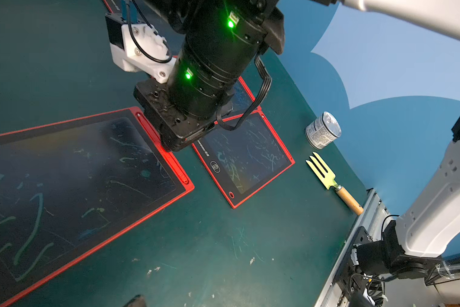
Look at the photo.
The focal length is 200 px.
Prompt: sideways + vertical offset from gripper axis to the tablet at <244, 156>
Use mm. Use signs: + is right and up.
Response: (-7, -50)

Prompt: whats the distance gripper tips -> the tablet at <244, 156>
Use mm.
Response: 300

